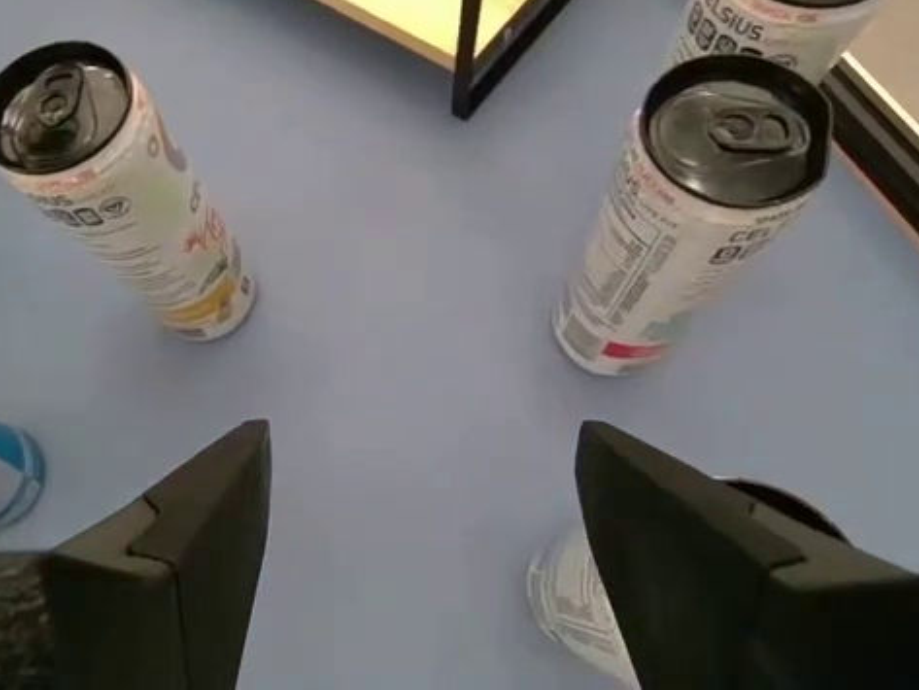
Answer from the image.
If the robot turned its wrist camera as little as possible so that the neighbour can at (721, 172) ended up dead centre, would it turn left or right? right
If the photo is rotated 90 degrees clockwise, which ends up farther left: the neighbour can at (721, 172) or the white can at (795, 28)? the neighbour can
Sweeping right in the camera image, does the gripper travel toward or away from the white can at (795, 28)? toward
